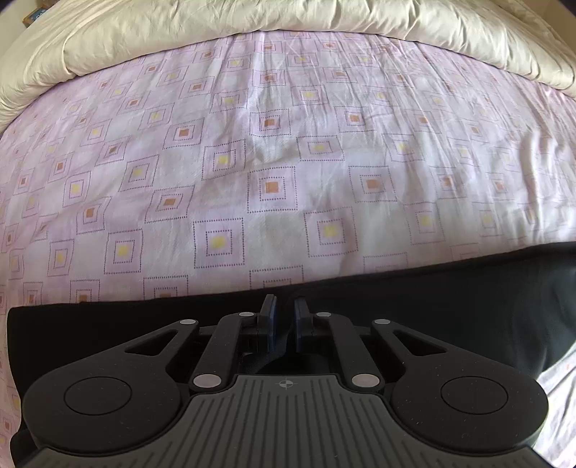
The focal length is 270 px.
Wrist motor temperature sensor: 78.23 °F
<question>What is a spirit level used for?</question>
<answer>A spirit level is used to check whether a surface is perfectly horizontal or vertical.</answer>
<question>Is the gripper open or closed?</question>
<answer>Nearly closed</answer>
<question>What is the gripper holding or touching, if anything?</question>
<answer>Black fabric</answer>
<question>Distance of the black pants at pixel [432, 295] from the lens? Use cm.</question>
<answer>approximately 17.6 centimetres</answer>
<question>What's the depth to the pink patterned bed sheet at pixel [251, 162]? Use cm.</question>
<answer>approximately 22.5 centimetres</answer>
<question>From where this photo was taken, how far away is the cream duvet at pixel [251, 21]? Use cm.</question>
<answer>approximately 28.0 centimetres</answer>
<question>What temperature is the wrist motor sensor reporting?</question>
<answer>The wrist motor sensor reports 78.23 °F.</answer>
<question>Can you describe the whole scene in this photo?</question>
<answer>A dark gripper reaches over a piece of black fabric, possibly a garment, lying on a pale pinkish sheet printed with nested squares. A thick cream-coloured piece of bedding runs along the far edge.</answer>
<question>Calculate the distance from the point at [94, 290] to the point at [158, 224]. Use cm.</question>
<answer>approximately 8.5 centimetres</answer>
